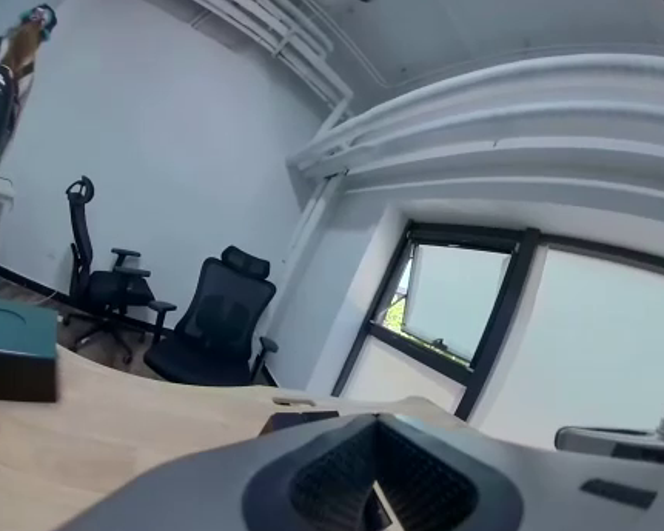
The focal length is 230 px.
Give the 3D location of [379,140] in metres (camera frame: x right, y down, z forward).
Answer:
(0.280, -0.804, 1.413)

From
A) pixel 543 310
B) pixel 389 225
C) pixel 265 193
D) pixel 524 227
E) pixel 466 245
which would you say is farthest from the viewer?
pixel 265 193

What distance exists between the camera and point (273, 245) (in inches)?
91.17

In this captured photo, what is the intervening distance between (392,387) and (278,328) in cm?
119.6

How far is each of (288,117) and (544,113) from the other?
215.9 centimetres

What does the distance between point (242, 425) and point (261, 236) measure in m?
2.050

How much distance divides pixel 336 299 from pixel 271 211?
3.863 ft

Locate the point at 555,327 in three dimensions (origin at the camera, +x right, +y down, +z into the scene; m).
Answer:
(1.058, 0.261, 0.782)

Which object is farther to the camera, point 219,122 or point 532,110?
point 219,122

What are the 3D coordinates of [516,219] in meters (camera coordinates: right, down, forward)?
(0.958, -0.282, 1.009)

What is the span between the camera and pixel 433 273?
1.615m

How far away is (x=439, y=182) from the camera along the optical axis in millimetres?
1339

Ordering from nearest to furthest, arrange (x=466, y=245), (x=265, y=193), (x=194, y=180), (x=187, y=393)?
(x=187, y=393) < (x=466, y=245) < (x=194, y=180) < (x=265, y=193)

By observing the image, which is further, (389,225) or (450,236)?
(389,225)

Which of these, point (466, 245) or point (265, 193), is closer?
point (466, 245)

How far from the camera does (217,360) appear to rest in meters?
1.197

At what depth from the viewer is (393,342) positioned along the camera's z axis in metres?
1.417

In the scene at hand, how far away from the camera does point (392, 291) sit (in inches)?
65.69

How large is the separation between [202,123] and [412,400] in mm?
2488

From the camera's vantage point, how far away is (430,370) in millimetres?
1169

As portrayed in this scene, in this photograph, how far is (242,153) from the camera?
2043 millimetres

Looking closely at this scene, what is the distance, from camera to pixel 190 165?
183.3cm

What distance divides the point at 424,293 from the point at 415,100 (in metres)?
1.241
